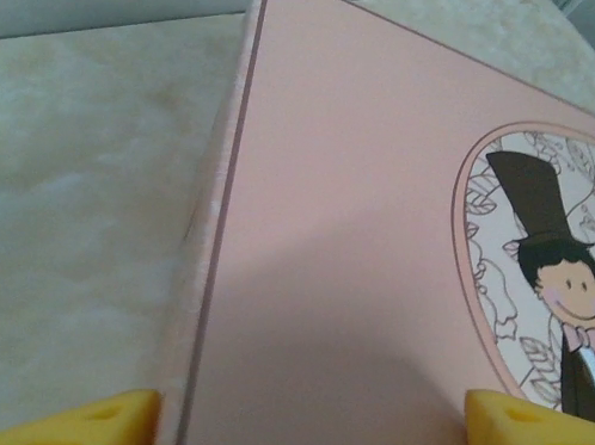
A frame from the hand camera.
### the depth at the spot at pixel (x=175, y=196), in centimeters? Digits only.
18.9

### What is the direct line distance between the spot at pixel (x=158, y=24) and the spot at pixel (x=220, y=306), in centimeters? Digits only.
19.0

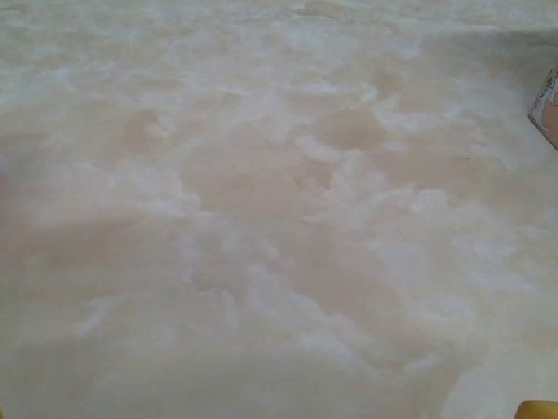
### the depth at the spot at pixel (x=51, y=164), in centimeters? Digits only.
23.9

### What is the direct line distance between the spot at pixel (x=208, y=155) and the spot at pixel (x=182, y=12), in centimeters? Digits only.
16.0

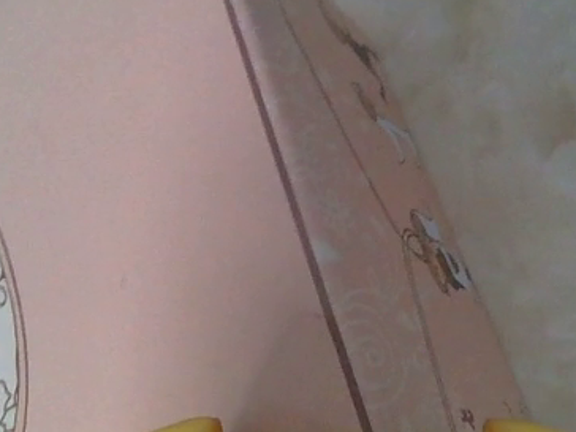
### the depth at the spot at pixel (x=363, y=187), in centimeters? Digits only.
11.9

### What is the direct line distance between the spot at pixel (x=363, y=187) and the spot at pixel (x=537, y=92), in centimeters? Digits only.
7.5

